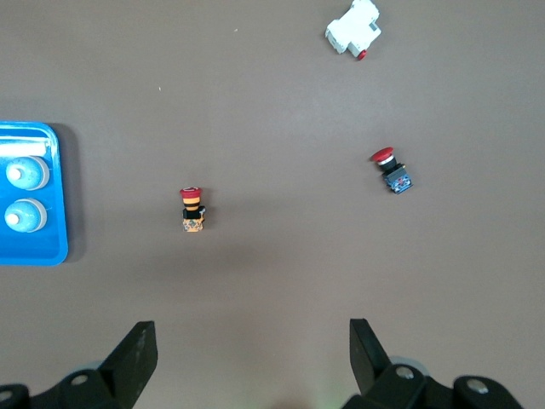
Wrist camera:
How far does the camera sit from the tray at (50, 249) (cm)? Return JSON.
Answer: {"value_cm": 63.5}
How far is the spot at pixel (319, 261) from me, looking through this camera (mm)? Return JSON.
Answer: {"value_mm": 624}
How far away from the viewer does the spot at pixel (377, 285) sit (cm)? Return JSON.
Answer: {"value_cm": 62.9}
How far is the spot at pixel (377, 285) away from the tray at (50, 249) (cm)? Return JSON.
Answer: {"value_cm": 63.6}
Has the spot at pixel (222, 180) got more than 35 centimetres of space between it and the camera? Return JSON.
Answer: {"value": true}
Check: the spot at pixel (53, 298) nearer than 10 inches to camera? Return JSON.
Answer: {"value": false}
